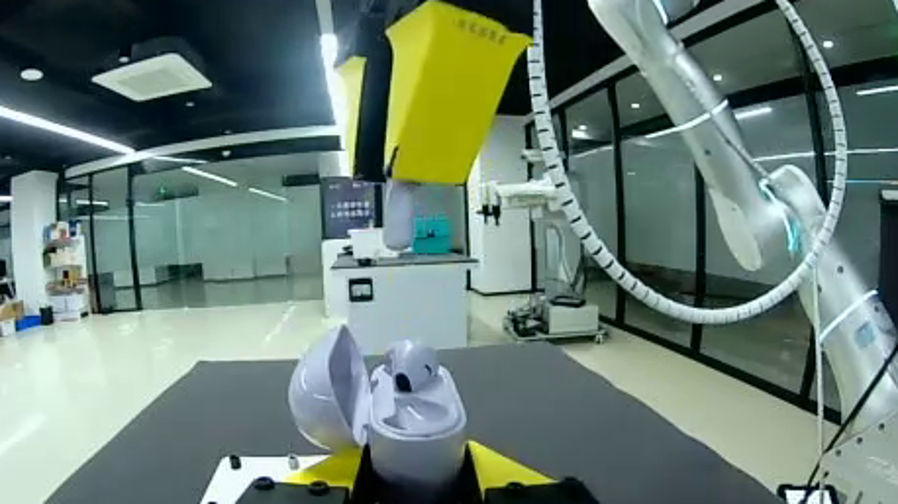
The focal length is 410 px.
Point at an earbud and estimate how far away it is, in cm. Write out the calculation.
Location: (412, 363)
Endpoints: (387, 365), (438, 365)
Size in the image = 438 − 387 = 51 px
Physical size ≈ 1.4 cm
Distance from the camera = focal length × physical size / size in the image = 410 × 1.4 / 51 = 11.3 cm
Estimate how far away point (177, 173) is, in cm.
464.0
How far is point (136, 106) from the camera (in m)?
3.36
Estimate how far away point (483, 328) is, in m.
3.36
